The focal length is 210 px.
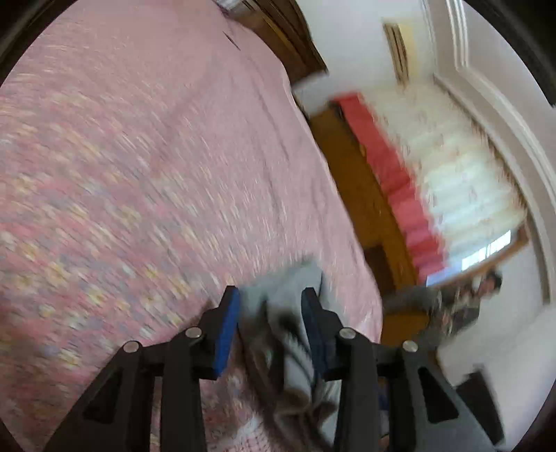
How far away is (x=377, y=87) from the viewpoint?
2.100 meters

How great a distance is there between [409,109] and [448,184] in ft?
3.691

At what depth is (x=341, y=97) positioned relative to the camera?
2267mm

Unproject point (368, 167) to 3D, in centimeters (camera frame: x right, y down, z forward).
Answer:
(110.7, -76.1, 209.7)

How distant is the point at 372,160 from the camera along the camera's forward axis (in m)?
2.143

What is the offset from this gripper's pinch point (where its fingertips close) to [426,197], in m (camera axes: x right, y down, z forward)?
(1.700, -0.445, 1.689)

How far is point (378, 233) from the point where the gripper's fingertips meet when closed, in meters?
2.101

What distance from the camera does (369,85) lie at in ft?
6.766

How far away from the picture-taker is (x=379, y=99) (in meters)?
2.146

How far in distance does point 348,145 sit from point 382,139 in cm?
44.6

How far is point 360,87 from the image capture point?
2102 mm

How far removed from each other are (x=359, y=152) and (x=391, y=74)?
1.357 meters

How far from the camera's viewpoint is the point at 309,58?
1.571m

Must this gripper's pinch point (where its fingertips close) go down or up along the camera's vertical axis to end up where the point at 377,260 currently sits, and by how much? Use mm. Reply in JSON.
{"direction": "down", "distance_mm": 205}

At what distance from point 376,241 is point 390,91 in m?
2.137

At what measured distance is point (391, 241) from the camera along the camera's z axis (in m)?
1.855

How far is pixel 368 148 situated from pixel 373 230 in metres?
1.012

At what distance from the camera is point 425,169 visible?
1841mm

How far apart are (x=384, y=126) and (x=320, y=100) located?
2.838 ft

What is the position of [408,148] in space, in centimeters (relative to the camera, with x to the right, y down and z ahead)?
(164.8, -103.2, 196.8)

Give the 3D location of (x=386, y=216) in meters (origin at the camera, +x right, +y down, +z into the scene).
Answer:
(1.188, -0.198, 1.925)
